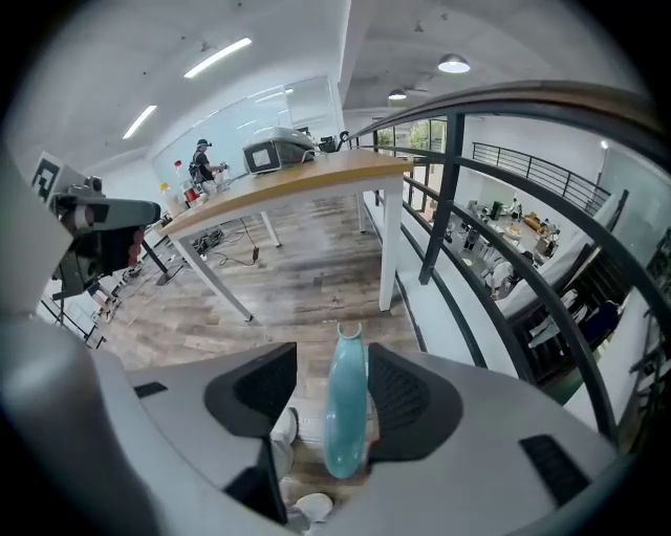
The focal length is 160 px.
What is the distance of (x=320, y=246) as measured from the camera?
1500 millimetres

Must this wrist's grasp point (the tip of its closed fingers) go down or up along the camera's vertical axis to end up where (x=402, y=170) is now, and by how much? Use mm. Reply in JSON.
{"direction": "up", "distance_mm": 316}

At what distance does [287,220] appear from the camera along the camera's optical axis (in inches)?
83.09

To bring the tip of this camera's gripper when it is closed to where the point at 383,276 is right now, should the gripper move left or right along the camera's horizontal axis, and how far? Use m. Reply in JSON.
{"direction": "right", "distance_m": 0.228}

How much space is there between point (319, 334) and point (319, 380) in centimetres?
25.1

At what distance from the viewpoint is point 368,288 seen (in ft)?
3.404

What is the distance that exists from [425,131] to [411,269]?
6.765m

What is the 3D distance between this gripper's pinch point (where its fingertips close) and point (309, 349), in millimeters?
809

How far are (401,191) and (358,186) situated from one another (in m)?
0.133

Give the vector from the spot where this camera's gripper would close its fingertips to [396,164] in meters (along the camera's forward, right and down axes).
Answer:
(0.260, 0.172, -0.326)

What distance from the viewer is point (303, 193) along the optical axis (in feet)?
1.433

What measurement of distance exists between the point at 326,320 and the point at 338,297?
0.583 ft

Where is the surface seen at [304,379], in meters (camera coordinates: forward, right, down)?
(0.684, -0.152, 0.562)

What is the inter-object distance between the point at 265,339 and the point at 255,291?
1.516ft

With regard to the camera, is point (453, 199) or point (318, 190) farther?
point (453, 199)

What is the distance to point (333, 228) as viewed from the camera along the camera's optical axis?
5.610ft

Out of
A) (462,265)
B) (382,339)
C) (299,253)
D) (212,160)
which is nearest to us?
(462,265)

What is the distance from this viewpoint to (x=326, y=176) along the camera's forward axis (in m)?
0.391

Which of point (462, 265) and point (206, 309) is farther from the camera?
point (206, 309)

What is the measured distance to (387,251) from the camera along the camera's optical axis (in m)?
0.595

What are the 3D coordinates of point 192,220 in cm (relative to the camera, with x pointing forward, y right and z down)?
(45.9, -52.9, -17.2)

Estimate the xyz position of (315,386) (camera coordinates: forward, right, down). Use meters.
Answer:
(0.652, -0.096, 0.579)

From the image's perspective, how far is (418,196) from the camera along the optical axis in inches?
210.70

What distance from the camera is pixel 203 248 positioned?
2.008 metres

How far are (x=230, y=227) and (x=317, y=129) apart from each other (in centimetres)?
444.1

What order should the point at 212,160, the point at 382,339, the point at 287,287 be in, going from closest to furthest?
the point at 382,339 → the point at 287,287 → the point at 212,160

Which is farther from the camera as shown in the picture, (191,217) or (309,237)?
(309,237)
